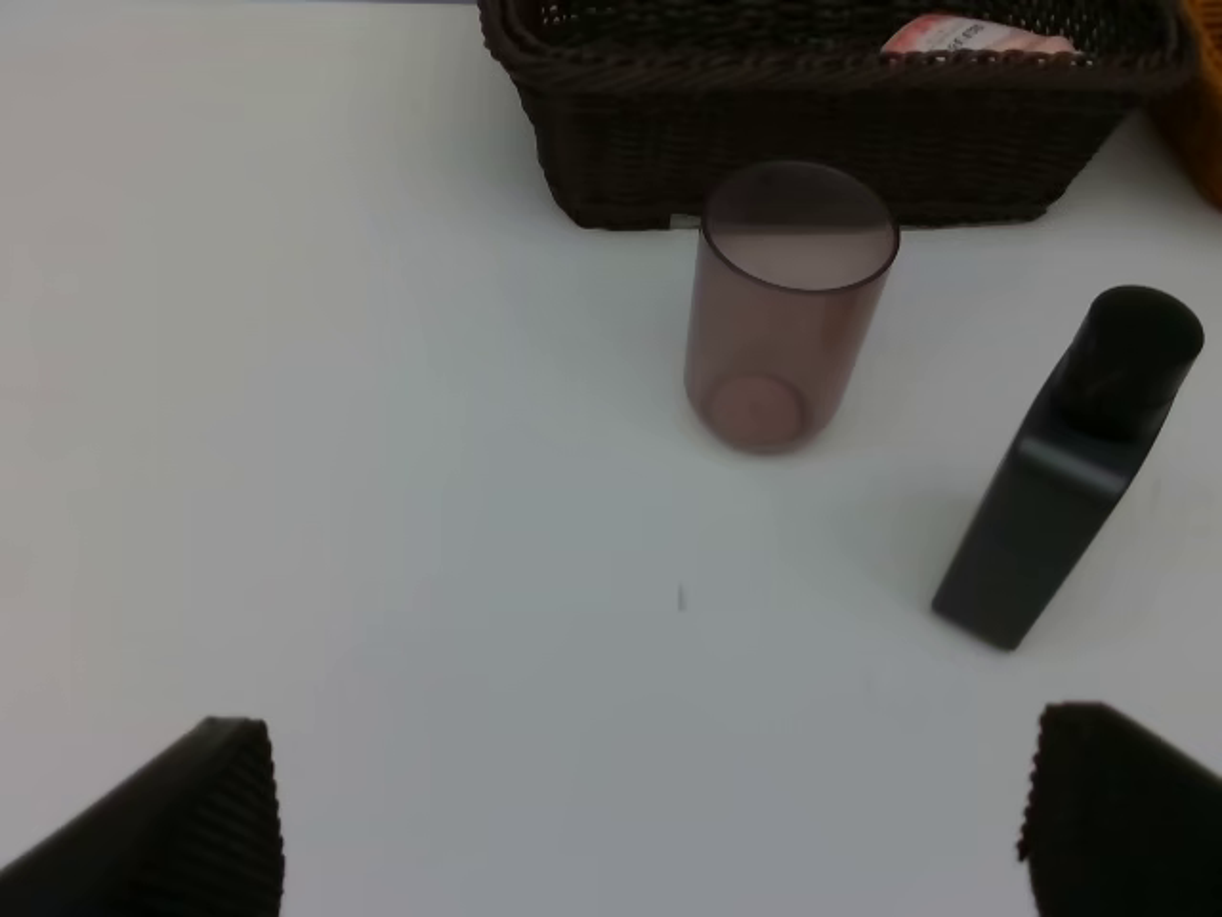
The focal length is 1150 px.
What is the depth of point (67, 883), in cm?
8.3
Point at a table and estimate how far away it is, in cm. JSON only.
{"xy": [287, 383], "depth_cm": 46.7}
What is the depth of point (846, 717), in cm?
39.6
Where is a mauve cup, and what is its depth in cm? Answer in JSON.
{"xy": [787, 304], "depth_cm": 38.3}
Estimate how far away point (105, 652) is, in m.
0.39
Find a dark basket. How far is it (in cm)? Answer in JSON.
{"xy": [823, 136], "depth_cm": 47.5}
